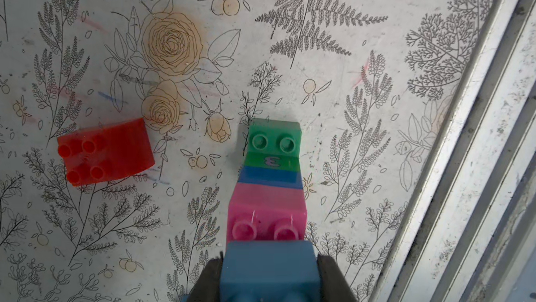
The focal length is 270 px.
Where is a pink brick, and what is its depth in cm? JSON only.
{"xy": [266, 209], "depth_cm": 10.2}
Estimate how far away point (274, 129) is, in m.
0.15
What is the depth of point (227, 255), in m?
0.09
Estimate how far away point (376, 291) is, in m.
0.20
